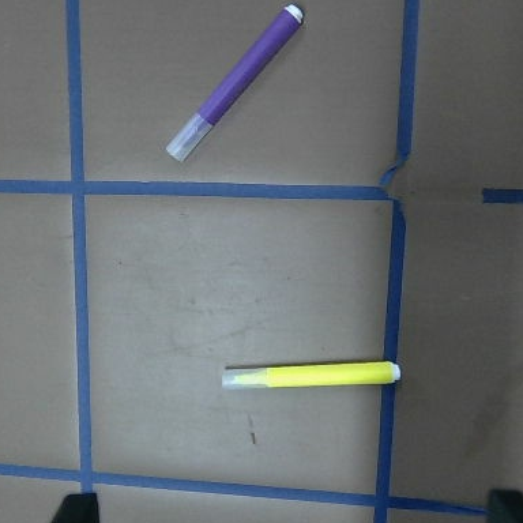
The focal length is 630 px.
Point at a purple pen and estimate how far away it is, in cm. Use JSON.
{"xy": [290, 18], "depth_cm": 42.9}
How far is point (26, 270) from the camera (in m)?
0.494
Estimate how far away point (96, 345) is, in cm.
49.8
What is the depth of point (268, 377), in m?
0.477
